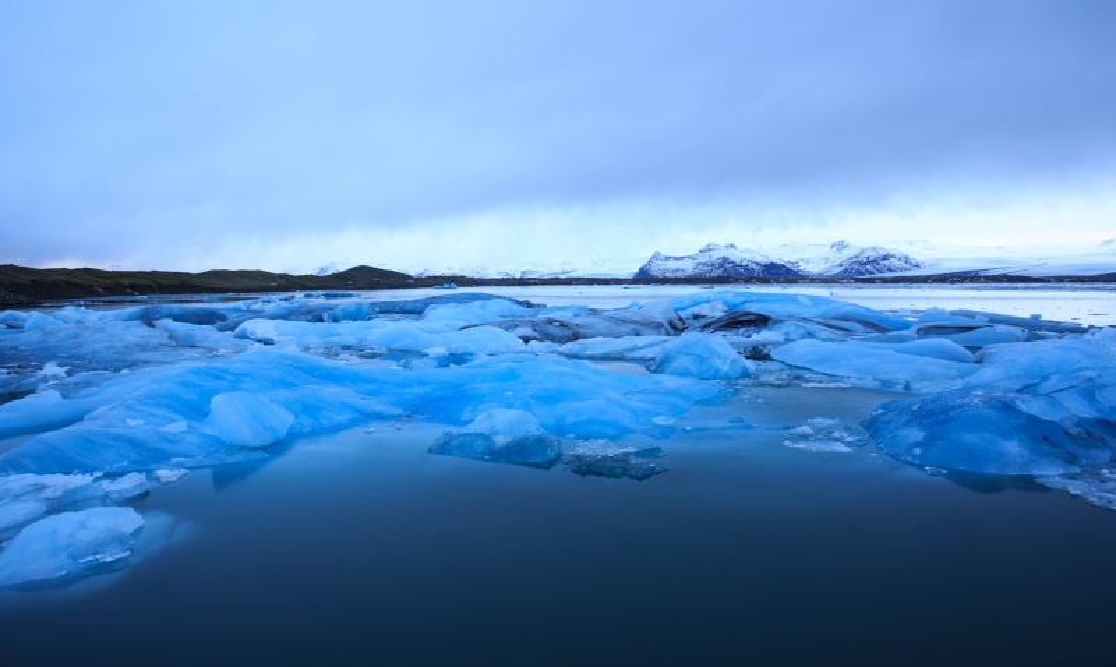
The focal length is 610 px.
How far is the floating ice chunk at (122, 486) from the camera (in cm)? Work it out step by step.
Endpoints: (99, 495), (151, 482)
Real span ≈ 31.9 cm
Span in the image = √((151 − 99)² + (495 − 482)²) = 54 px
Depth = focal length × real span / span in the image = 610 × 31.9 / 54 = 360.4 cm
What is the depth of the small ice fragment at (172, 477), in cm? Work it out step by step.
Endpoints: (152, 473), (188, 472)
Real span ≈ 22.7 cm
Span in the image = √((188 − 152)² + (473 − 472)²) = 36 px
Depth = focal length × real span / span in the image = 610 × 22.7 / 36 = 384.6 cm
